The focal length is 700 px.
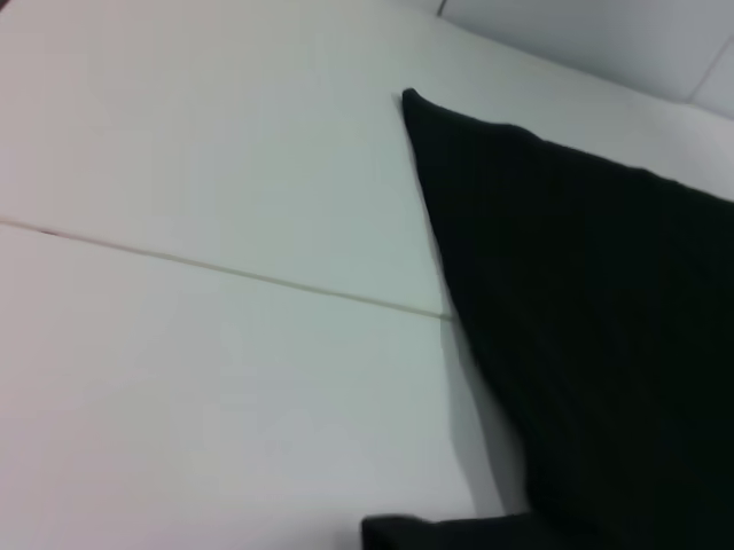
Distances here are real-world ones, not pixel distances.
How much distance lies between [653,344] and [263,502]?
0.912 feet

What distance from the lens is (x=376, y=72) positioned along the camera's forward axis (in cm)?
62.9

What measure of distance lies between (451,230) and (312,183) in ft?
0.306

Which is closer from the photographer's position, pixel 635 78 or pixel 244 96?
pixel 244 96

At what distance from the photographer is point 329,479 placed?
0.883ft

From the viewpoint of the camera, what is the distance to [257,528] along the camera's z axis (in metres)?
0.242

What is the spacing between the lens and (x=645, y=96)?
2.937ft

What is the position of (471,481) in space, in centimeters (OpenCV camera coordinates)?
(4.7, 8.5, 29.5)

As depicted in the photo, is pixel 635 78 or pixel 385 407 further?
pixel 635 78

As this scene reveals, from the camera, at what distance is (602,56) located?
2.925 feet

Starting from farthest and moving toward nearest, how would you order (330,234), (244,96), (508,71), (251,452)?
(508,71), (244,96), (330,234), (251,452)

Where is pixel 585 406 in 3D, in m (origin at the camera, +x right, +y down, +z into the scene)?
(0.114, 0.064, 0.353)

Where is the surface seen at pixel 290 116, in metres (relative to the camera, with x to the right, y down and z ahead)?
(-0.048, -0.116, 0.498)

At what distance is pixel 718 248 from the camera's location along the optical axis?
1.899 ft

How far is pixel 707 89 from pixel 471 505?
836 millimetres

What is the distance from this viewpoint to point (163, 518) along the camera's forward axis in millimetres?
233

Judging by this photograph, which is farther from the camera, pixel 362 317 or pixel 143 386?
pixel 362 317

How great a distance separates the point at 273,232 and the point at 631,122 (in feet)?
1.824

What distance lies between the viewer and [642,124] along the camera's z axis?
2.600 ft

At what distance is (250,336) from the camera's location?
1.028 feet

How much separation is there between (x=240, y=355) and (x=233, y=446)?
0.048m

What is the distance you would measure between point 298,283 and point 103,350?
4.21 inches

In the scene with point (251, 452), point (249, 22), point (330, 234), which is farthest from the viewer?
point (249, 22)
